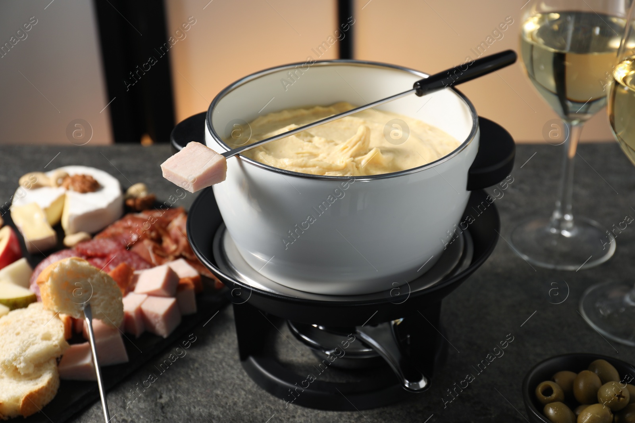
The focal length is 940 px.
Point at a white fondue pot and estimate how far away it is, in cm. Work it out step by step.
Position in the image: (342, 207)
Endpoints: (205, 141), (466, 200)
Apparent span = √((466 − 205)² + (200 − 141)²) = 268 px
Real span ≈ 17.0 cm
Distance = focal length × real span ÷ apparent span = 940 × 17.0 ÷ 268 = 59.6 cm
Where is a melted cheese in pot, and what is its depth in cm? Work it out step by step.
Position in the image: (345, 142)
Endpoints: (225, 140), (458, 146)
Apparent span = √((458 − 225)² + (146 − 140)²) = 233 px
Real span ≈ 15.5 cm
Distance = focal length × real span ÷ apparent span = 940 × 15.5 ÷ 233 = 62.5 cm
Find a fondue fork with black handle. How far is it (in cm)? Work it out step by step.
Position in the image: (219, 164)
Endpoints: (166, 177), (516, 55)
Apparent span = √((516 − 166)² + (177 − 55)²) = 371 px
Real span ≈ 22.2 cm
Distance = focal length × real span ÷ apparent span = 940 × 22.2 ÷ 371 = 56.2 cm
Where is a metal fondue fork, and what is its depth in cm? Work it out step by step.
Position in the image: (418, 88)
Endpoints: (220, 154), (515, 55)
Apparent span = √((515 − 220)² + (154 − 55)²) = 311 px
Real span ≈ 21.2 cm
Distance = focal length × real span ÷ apparent span = 940 × 21.2 ÷ 311 = 64.1 cm
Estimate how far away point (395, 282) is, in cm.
62.0
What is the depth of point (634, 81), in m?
0.64
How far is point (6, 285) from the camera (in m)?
0.75
